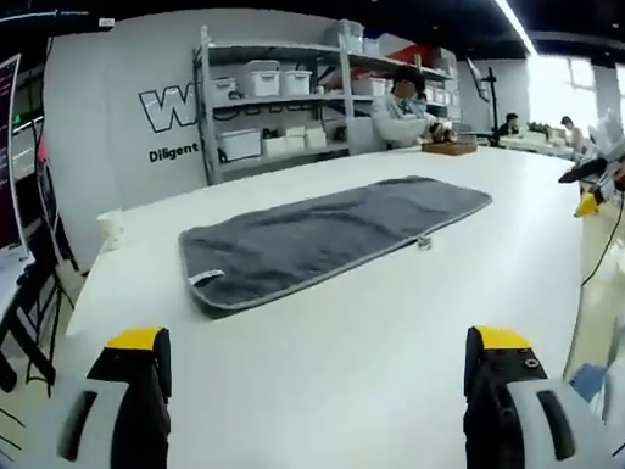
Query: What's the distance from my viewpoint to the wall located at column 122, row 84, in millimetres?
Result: approx. 1692 mm
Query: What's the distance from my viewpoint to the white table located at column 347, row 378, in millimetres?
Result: approx. 196 mm
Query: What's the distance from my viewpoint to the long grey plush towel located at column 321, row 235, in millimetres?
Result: approx. 452 mm
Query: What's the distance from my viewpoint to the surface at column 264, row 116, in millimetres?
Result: approx. 2712 mm
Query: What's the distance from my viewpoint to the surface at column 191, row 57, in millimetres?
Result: approx. 2021 mm
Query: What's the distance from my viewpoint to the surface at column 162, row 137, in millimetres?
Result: approx. 2152 mm
